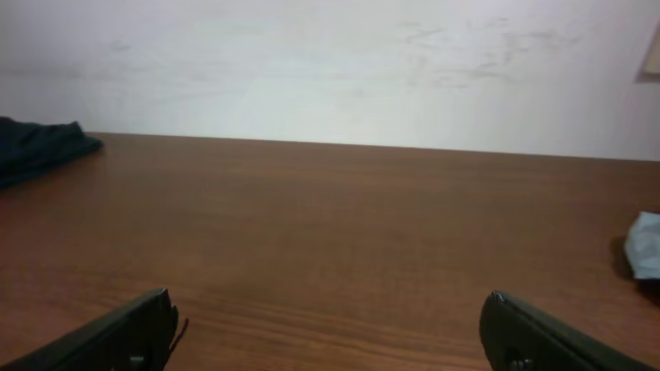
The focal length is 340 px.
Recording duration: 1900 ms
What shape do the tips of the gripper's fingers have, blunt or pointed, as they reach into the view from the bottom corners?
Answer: The gripper's fingers look pointed as they reach into the view.
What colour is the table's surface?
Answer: The table's surface is brown.
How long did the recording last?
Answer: The recording lasted 1900 ms.
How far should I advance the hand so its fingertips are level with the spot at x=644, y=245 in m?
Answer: 0.206 meters.
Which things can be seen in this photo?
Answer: table, wall, dark cloth, pale crumpled item, gripper fingers
